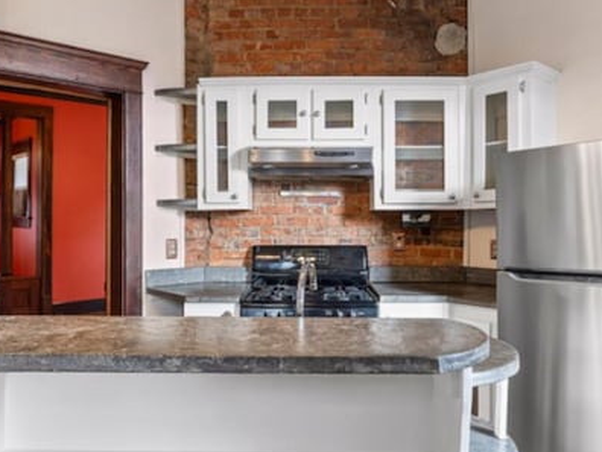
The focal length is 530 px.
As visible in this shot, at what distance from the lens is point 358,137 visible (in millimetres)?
3100

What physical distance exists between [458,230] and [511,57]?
109cm

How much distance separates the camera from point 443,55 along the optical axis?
3.41m

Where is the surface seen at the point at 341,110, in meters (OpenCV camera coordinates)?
(0.24, -0.68, 3.14)

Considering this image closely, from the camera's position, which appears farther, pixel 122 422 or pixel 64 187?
pixel 64 187

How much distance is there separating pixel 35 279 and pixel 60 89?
2.27 m

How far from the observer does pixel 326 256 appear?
333 cm

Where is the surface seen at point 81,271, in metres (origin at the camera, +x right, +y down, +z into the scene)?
(-2.22, 0.46, 5.33)

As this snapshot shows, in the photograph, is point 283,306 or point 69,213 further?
point 69,213

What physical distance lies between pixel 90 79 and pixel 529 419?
9.14 feet

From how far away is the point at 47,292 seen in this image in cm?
465

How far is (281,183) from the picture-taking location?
3437 mm

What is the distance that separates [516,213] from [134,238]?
2.11m

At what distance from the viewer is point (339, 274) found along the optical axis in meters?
3.29

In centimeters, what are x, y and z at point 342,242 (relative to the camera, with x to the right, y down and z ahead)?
(27, 11, 343)

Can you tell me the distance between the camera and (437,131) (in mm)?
3144

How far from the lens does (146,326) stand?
123 cm

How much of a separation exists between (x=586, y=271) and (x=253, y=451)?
5.07ft

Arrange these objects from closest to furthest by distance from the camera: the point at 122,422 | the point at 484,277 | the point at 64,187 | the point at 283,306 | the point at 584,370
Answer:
the point at 122,422 → the point at 584,370 → the point at 283,306 → the point at 484,277 → the point at 64,187

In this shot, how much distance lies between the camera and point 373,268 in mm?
3394

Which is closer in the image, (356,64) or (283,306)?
(283,306)

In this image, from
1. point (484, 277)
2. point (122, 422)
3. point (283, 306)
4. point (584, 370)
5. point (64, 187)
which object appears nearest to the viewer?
point (122, 422)

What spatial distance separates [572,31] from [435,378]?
253 centimetres
